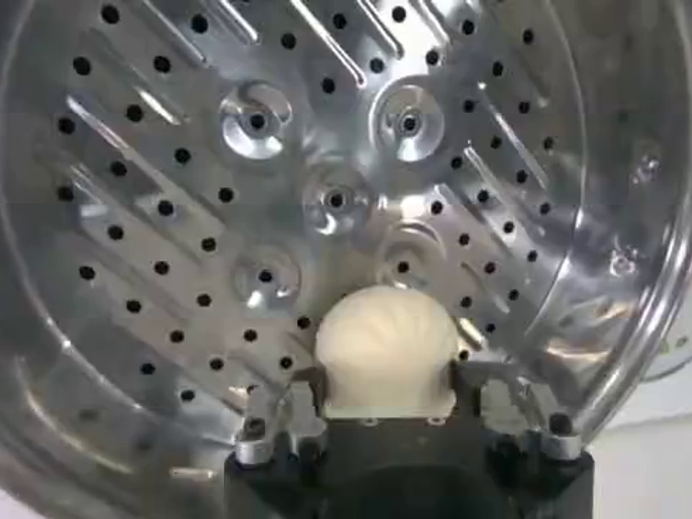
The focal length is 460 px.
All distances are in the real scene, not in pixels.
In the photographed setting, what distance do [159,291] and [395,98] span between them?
14.4cm

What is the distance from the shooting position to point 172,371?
0.770 ft

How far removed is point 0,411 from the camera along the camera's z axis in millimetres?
159

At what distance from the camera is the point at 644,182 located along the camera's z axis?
20.8 cm

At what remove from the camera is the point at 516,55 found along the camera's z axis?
0.742 feet

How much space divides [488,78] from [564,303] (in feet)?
0.417

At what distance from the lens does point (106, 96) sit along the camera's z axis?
194 millimetres

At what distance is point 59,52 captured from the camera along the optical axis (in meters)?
0.185

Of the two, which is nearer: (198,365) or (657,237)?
(657,237)

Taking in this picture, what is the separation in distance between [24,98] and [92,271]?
0.248 feet

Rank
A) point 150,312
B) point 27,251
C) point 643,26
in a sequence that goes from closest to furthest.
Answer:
point 643,26, point 27,251, point 150,312

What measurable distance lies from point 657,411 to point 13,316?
2.037 feet

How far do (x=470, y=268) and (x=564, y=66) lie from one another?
0.115m

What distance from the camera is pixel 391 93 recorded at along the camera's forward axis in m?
0.217

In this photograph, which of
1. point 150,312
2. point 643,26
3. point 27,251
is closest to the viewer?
point 643,26

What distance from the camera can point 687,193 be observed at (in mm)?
189

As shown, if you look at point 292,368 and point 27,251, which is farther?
point 292,368

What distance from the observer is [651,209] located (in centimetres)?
20.5

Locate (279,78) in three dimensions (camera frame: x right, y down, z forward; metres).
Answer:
(-0.029, -0.080, 0.205)

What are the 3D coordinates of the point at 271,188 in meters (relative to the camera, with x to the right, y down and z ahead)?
(-0.035, -0.033, 0.218)

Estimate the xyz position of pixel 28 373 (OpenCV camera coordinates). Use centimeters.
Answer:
(-12.5, 4.5, 18.5)

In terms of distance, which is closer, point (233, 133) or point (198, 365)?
point (233, 133)

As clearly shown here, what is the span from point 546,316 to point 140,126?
0.750 feet
